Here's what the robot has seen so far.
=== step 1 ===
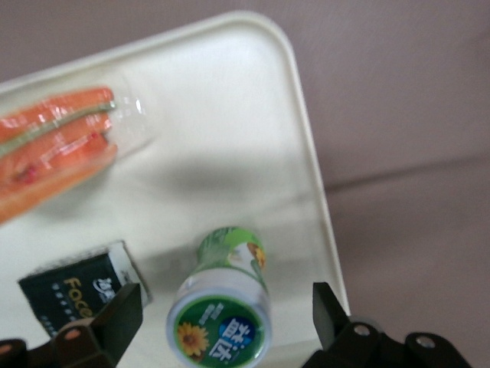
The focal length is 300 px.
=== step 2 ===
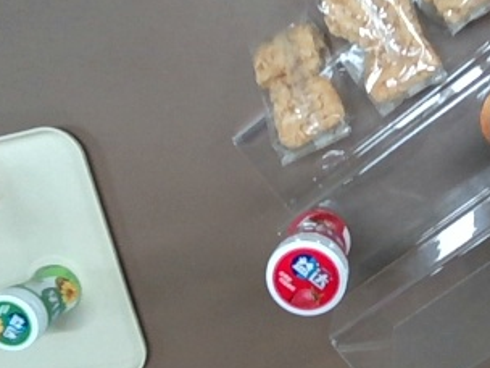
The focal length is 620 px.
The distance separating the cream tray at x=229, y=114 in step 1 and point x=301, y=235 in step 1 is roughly 4 inches.
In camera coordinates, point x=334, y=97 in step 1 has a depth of 8 inches.
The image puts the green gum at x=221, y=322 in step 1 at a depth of 6 inches.
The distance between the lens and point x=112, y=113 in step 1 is 8 inches.
